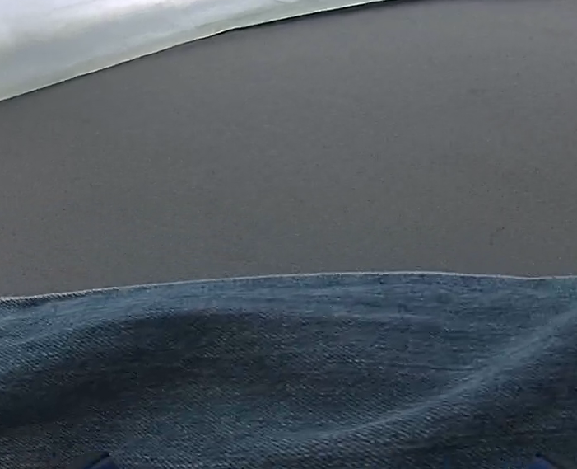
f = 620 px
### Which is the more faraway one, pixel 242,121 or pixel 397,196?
Pixel 242,121.

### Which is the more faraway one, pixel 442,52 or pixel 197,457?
Pixel 442,52.

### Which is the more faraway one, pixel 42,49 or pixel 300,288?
Pixel 42,49.

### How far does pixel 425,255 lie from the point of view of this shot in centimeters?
~25.7 cm.

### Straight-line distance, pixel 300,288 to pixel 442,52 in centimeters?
~20.3 cm.

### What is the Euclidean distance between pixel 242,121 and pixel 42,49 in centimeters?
~14.8 cm.

